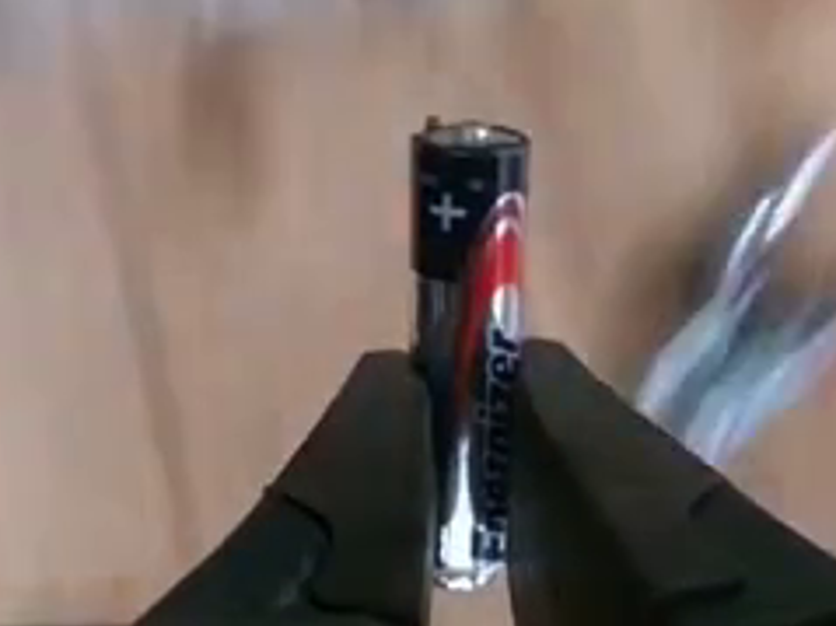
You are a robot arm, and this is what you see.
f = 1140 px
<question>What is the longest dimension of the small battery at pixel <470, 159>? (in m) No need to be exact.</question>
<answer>Best guess, 0.04m.</answer>
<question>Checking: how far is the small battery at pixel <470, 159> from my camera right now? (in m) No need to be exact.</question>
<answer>0.09m or so.</answer>
